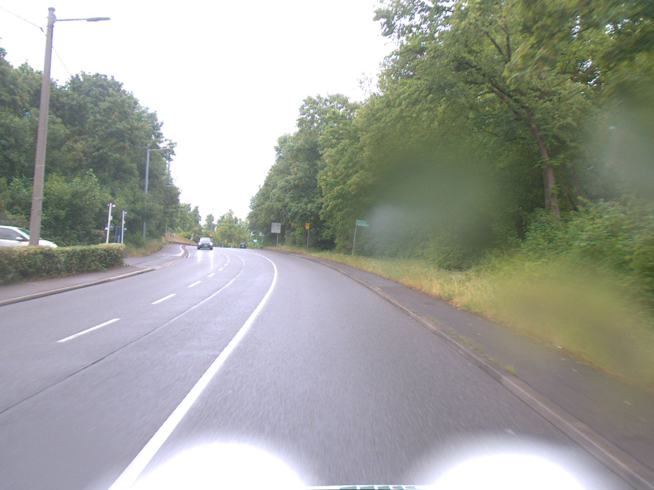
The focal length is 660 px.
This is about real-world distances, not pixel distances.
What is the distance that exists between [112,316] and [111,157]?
129 ft

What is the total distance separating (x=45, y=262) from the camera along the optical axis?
21530mm

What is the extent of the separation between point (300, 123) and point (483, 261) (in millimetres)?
52283

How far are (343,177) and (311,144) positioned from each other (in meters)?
24.4

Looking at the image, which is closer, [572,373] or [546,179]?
[572,373]

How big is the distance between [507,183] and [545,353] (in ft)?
52.3

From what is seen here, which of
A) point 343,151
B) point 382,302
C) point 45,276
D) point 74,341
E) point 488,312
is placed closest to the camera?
point 74,341

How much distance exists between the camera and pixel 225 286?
22.2 metres

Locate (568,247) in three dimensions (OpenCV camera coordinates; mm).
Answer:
(7018, 64, 18862)

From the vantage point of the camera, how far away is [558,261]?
18728 millimetres

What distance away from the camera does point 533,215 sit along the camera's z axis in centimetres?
2302

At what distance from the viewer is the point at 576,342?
882 centimetres

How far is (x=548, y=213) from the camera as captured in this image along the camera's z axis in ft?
74.2

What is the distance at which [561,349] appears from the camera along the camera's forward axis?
9.06 m

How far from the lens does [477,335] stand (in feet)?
33.6

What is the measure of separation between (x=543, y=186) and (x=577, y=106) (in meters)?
4.79

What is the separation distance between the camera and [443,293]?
672 inches

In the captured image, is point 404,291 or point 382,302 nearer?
point 382,302

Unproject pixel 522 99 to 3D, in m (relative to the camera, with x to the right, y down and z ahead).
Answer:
(6.27, -4.48, 20.91)

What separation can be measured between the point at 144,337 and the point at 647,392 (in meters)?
7.24

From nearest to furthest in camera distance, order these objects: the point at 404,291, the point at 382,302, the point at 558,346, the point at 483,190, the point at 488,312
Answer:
1. the point at 558,346
2. the point at 488,312
3. the point at 382,302
4. the point at 404,291
5. the point at 483,190

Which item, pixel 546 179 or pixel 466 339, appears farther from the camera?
pixel 546 179

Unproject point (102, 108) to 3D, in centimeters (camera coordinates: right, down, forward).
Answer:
(-1709, -996, 5116)
